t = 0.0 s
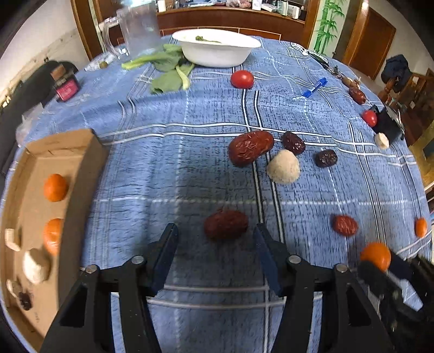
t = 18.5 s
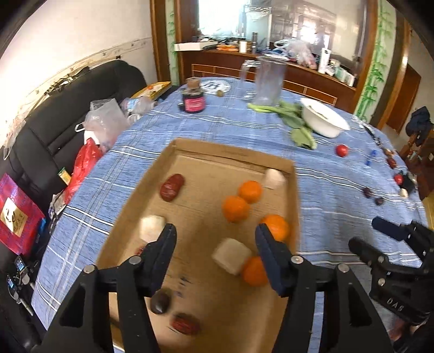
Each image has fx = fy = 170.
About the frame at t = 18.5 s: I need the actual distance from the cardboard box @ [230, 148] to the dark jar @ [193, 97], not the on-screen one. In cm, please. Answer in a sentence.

The real-world distance between the cardboard box @ [230, 148] and the dark jar @ [193, 97] is approximately 20.4 cm.

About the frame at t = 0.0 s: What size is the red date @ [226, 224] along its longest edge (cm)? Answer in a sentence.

The estimated length of the red date @ [226, 224] is 3.3 cm.

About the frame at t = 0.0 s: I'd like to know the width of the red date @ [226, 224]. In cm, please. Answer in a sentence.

The red date @ [226, 224] has a width of 2.3 cm.

